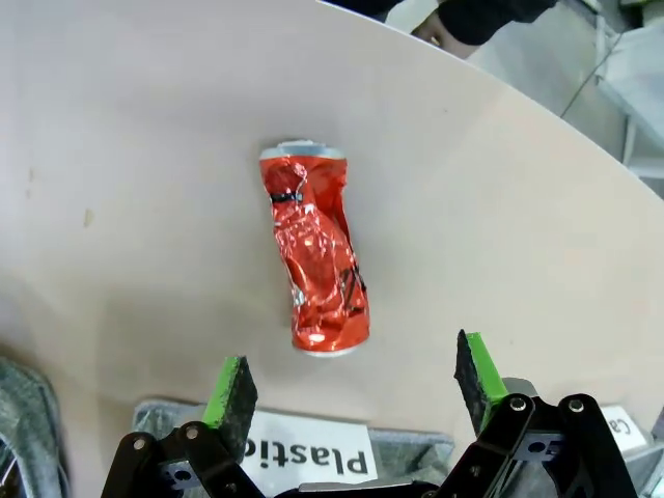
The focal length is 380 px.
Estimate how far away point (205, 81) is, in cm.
21.8
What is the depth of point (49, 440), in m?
0.21
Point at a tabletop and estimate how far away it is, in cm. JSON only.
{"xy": [123, 156], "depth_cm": 21.5}
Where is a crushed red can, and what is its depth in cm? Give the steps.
Pixel: (313, 265)
Edge pixels: (298, 140), (338, 353)
Size in the image = √((338 − 298)² + (353 − 140)²) = 217 px
Real size ≈ 12.4 cm
Distance from the camera = focal length × real size / size in the image = 380 × 12.4 / 217 = 21.7 cm
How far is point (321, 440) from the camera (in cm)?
25.7
